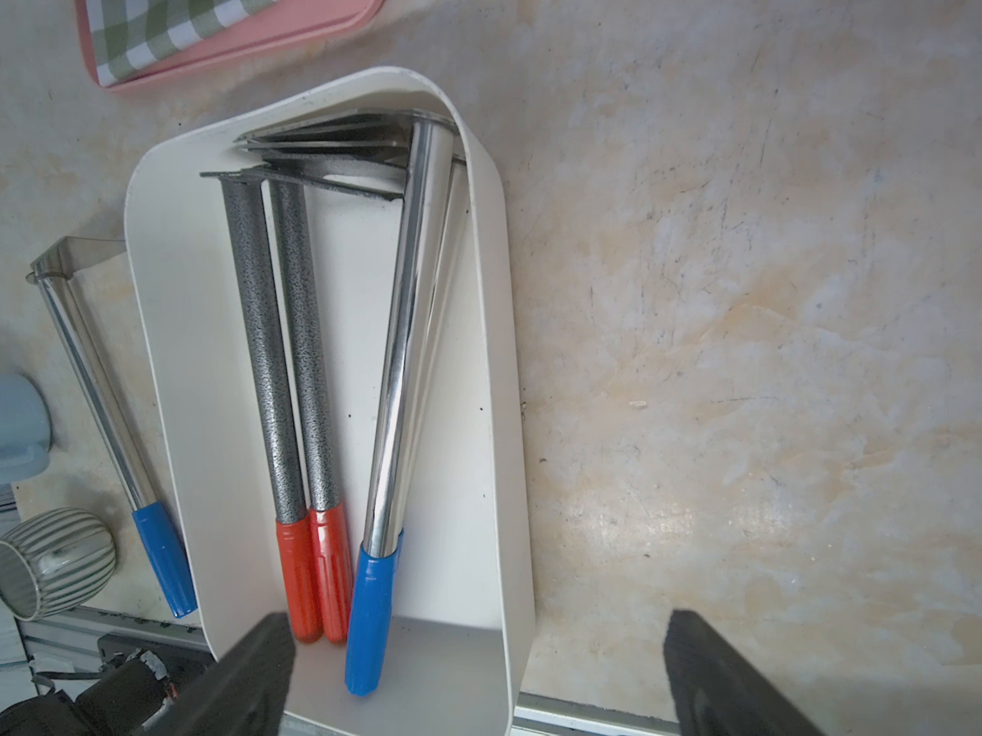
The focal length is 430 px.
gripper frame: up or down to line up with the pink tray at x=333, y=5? Up.
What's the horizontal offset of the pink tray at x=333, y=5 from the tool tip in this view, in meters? Left: 0.103 m.
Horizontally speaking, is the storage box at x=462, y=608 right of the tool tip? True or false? False.
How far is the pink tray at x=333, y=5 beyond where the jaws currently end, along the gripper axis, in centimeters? Roughly 29.7 cm.
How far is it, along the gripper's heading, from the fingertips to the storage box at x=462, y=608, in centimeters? Roughly 15.9 cm.
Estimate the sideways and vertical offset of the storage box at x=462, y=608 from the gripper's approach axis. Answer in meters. Left: 0.018 m and down: 0.213 m.
